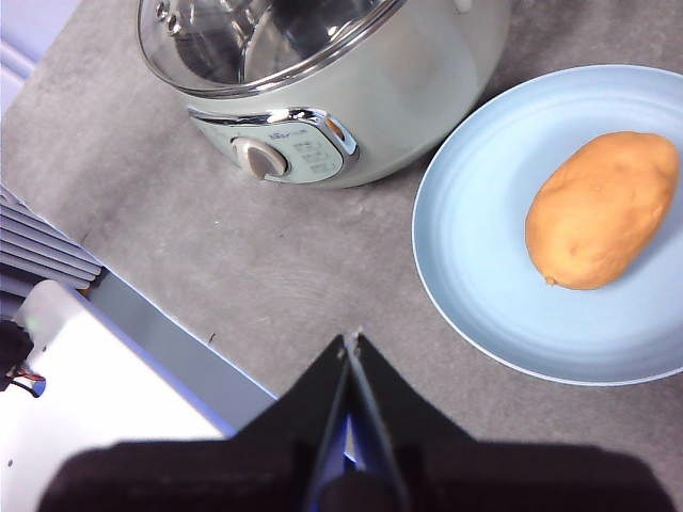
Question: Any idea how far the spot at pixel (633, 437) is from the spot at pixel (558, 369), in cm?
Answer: 4.9

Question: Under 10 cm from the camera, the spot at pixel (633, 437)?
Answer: No

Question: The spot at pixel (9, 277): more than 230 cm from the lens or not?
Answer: No

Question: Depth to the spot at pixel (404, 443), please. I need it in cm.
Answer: 7.7

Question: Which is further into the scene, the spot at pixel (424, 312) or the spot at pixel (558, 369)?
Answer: spot at pixel (424, 312)

